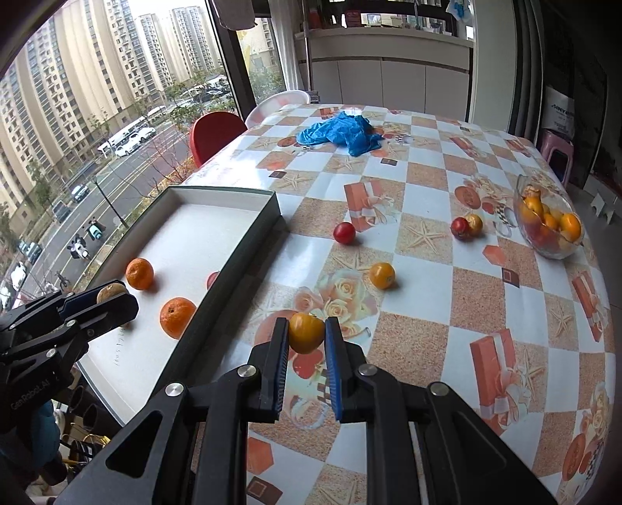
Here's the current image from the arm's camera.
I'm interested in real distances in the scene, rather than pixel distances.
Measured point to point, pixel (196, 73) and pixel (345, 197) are 2600 mm apart.
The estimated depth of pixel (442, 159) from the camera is 330 mm.
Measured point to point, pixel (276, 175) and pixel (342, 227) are 181 mm apart.
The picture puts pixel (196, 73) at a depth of 1655 mm.
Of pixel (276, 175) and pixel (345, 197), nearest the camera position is pixel (345, 197).
